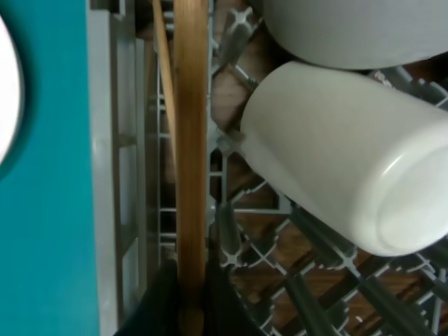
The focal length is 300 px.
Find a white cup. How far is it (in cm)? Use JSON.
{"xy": [360, 159], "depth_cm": 10.3}
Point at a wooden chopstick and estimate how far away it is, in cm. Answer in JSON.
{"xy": [190, 140], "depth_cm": 7.1}
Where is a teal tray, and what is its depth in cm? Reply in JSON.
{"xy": [35, 261], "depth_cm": 24.5}
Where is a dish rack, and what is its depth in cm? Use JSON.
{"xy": [267, 281], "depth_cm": 22.5}
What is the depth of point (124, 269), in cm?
14.7
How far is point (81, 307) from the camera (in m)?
0.25
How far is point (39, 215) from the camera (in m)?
0.24
